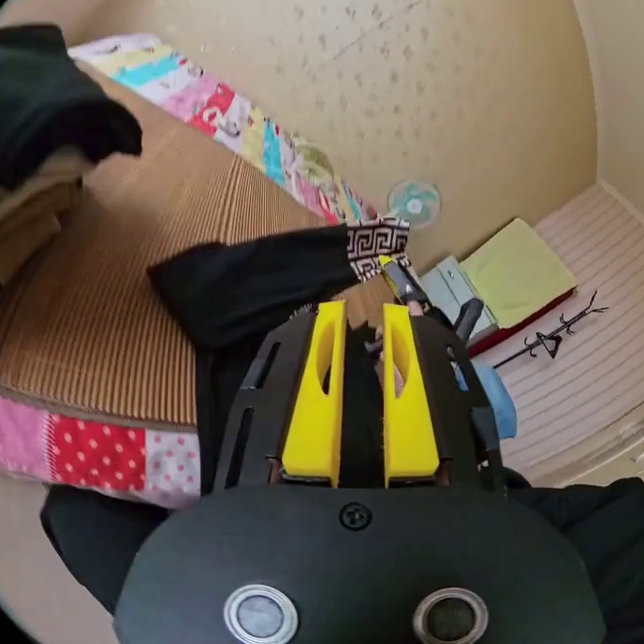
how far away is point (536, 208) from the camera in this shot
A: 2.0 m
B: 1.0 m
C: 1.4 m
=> A
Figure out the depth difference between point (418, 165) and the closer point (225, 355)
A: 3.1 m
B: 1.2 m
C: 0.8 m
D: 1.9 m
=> B
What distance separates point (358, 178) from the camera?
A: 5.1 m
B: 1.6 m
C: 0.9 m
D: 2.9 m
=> B
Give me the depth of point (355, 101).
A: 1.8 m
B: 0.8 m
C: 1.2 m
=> C
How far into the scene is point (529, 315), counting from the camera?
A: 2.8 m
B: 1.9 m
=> B
